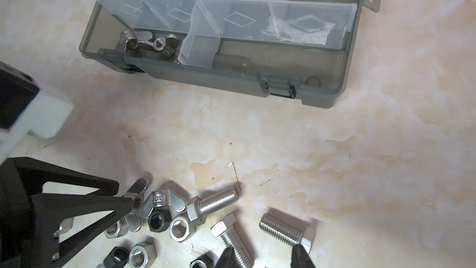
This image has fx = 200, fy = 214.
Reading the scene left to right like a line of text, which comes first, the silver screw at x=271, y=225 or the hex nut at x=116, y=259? the hex nut
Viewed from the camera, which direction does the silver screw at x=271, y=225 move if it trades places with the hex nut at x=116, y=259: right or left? left
